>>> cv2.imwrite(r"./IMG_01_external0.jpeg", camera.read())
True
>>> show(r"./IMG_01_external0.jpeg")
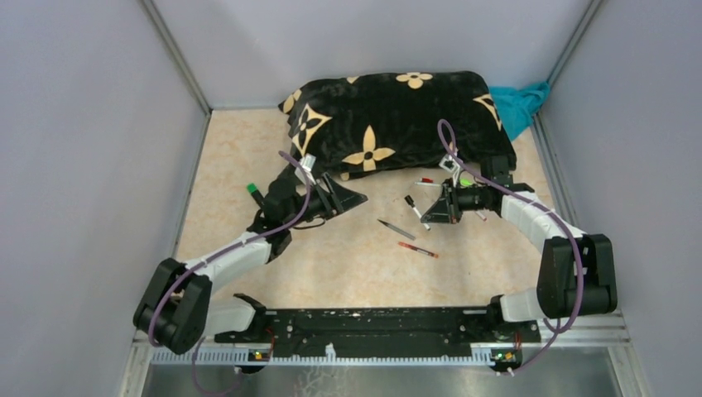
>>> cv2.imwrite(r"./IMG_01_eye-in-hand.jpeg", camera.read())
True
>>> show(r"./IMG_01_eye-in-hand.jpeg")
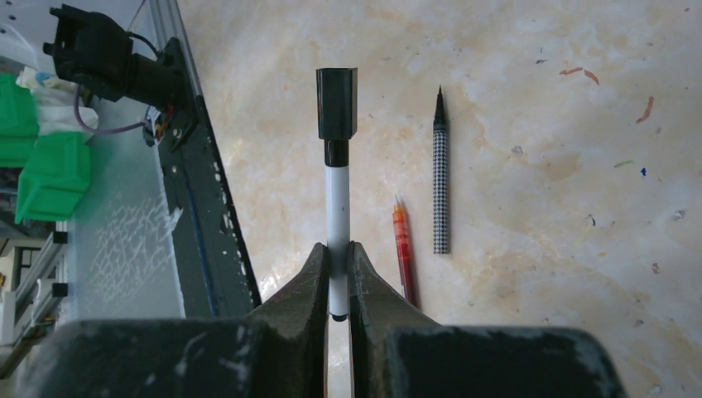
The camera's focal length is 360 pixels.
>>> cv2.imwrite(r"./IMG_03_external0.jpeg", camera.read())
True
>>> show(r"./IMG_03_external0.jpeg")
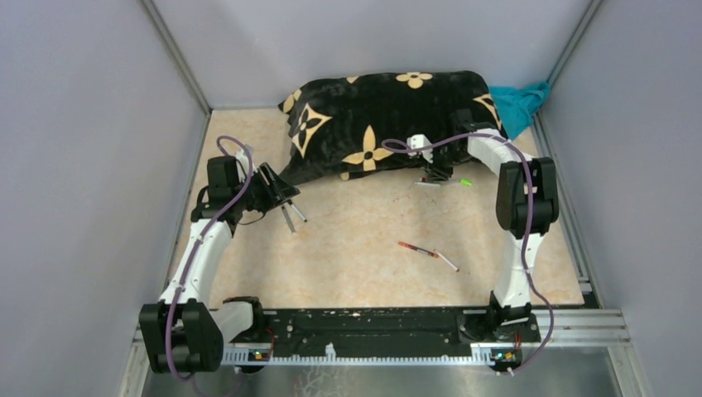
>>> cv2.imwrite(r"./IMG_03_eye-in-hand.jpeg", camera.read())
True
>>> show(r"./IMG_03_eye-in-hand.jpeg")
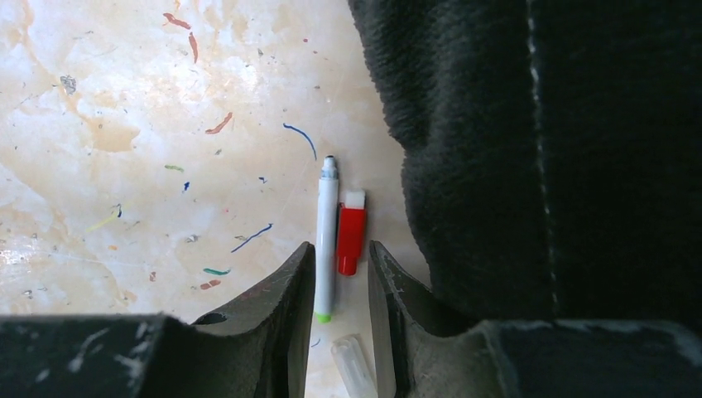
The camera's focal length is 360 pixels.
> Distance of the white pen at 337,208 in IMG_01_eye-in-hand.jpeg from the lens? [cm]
13.1
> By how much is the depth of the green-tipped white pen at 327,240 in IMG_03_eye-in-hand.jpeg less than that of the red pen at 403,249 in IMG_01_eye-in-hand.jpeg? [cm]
8.3
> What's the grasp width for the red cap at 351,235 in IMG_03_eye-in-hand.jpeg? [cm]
1.3
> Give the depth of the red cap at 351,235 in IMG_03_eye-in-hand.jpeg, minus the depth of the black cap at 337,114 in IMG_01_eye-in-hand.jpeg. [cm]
4.7
